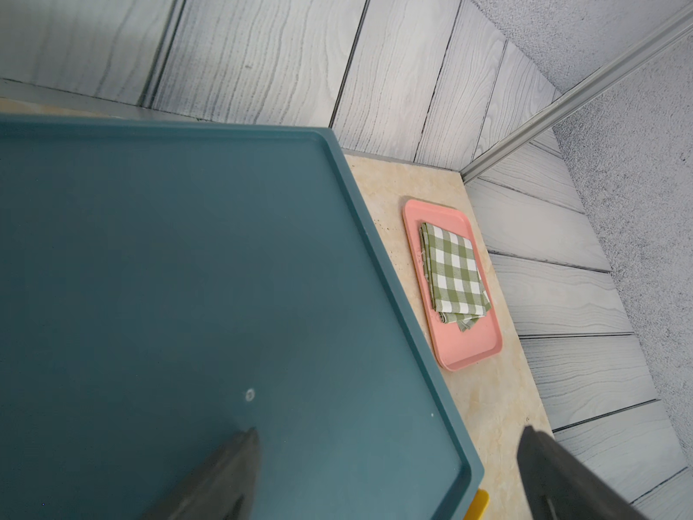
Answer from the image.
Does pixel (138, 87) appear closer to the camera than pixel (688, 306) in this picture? Yep.
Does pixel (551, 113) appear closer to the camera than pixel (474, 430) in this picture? Nope.
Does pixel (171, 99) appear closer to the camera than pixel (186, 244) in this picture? Nope.
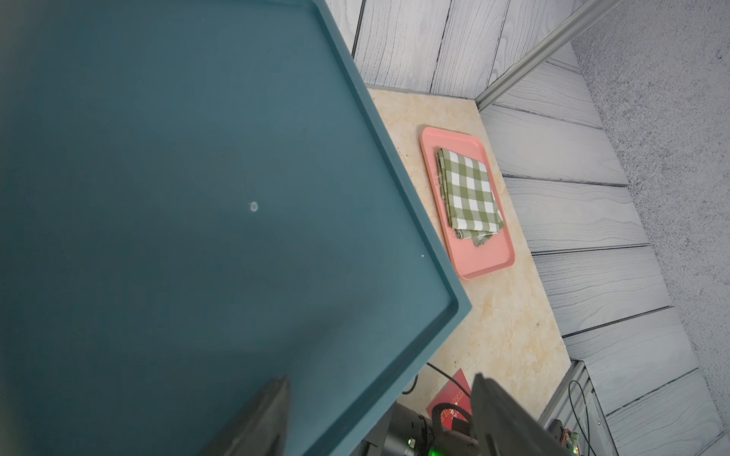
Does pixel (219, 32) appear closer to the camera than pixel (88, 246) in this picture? Nope.
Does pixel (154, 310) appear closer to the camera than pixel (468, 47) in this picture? Yep.
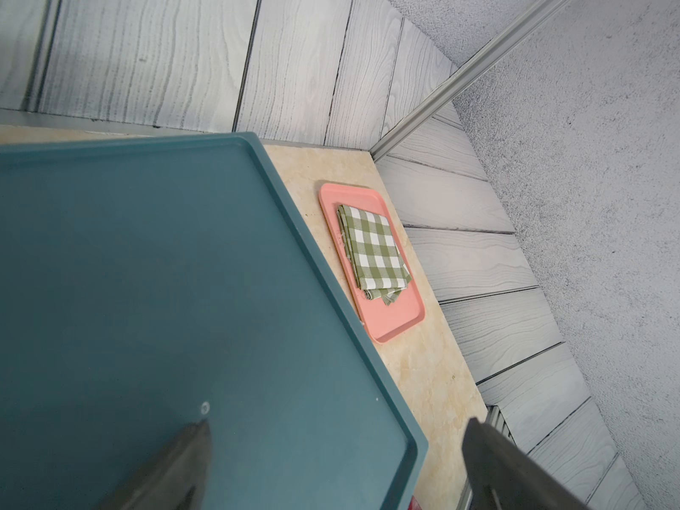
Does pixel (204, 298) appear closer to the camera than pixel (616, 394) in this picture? Yep.
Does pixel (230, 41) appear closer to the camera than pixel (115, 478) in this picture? Nope.
